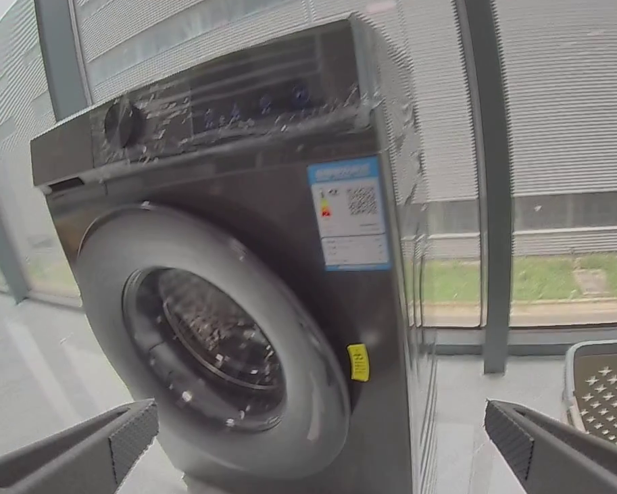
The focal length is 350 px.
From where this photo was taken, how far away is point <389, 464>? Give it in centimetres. Roughly 45.7 cm.
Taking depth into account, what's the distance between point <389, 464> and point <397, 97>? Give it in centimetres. Straight line: 49.1 cm.
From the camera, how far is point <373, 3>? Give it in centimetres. About 77.3 cm.
